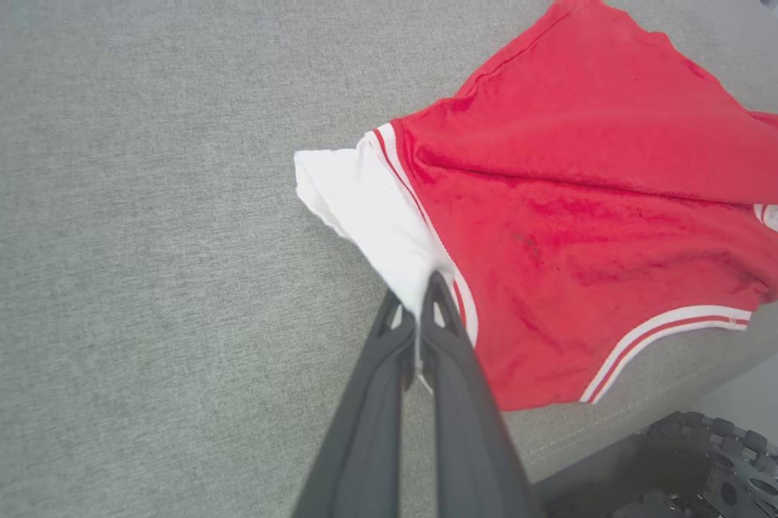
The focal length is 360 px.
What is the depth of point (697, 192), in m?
0.258
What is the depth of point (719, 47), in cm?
36.7
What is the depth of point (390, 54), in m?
0.257
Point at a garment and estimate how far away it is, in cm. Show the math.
Location: (609, 200)
Edges: (477, 69), (725, 328)
Size in pixels = sqrt((725 - 477)^2 + (328 - 69)^2) = 359 px
Actual size ≈ 25.2 cm
Depth = focal length * actual size / size in pixels = 360 * 25.2 / 359 = 25.3 cm
